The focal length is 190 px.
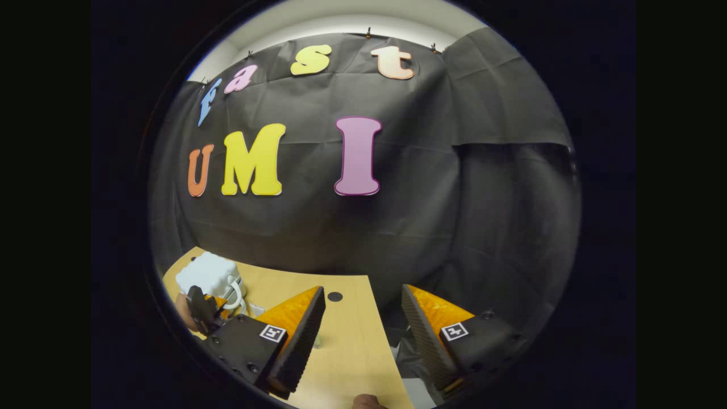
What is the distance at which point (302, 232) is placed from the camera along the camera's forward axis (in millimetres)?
696

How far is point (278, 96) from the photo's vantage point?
54.2cm

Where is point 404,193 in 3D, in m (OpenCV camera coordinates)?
(0.178, -0.129, 0.722)

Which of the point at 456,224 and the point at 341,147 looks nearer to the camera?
the point at 341,147

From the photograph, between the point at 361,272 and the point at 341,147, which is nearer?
the point at 341,147

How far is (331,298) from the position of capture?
62.1 centimetres

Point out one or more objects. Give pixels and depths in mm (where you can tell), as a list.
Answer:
- table (347, 352): 382 mm
- black cloth wall (397, 216): 744 mm
- suitcase (207, 272)

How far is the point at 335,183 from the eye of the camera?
0.654m

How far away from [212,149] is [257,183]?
14.13 inches

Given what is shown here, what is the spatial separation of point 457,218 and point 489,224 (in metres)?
0.178

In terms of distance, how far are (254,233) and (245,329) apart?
735mm

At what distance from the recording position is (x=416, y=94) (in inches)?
23.48

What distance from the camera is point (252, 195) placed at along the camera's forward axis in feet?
2.131

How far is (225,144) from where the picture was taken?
1.902 ft

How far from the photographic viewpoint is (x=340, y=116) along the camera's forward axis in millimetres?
591

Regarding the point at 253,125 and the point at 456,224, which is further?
the point at 456,224

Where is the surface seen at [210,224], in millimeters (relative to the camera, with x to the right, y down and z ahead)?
(-695, 12, 657)

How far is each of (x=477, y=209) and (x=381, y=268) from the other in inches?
20.16
